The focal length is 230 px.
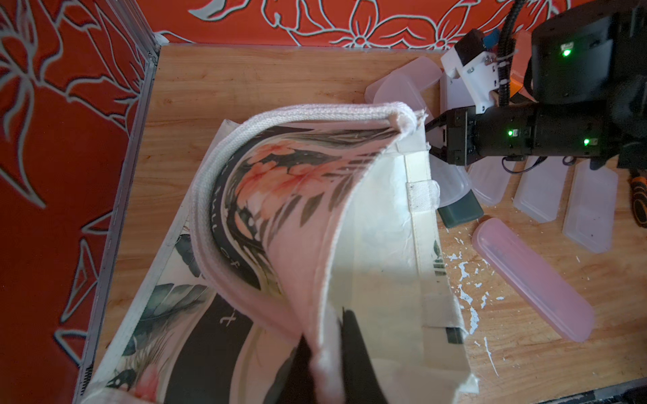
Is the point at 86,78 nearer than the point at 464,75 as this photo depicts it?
No

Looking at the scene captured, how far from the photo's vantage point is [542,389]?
34.7 centimetres

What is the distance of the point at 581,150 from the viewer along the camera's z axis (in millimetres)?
224

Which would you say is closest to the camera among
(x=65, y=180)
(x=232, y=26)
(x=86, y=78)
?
(x=65, y=180)

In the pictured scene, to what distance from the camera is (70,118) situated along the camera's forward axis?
1.116ft

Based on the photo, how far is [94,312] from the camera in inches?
13.56

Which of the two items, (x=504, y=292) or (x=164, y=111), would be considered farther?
(x=164, y=111)

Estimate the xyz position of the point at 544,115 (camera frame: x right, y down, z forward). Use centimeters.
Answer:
(22.7, -7.8, 23.7)

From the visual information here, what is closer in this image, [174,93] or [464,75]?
[464,75]

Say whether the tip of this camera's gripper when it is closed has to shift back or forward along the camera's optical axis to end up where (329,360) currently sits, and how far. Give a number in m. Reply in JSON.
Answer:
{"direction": "back", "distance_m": 0.028}

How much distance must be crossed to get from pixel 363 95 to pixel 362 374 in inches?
21.27

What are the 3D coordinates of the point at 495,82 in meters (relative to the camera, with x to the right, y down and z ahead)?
(0.203, -0.127, 0.273)

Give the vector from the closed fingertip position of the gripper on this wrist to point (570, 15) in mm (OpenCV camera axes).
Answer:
(213, -197, 102)

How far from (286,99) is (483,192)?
449mm

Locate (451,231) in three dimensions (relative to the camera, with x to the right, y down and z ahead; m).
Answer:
(0.233, 0.065, 0.427)

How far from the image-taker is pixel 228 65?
1.707 feet

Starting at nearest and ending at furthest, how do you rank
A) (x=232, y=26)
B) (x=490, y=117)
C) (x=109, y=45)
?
(x=490, y=117), (x=109, y=45), (x=232, y=26)

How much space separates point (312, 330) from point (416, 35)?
2.326ft

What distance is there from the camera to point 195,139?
1.439ft

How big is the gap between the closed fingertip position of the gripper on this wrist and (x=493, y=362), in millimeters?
414

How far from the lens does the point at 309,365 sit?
68mm

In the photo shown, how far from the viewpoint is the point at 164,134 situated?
0.435 metres

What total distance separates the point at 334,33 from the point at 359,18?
6.4cm

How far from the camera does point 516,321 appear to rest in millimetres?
381

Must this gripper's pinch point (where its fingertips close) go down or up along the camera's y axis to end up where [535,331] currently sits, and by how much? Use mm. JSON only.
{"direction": "down", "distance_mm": 163}

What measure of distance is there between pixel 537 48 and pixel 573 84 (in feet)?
0.142

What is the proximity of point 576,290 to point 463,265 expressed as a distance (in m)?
0.213
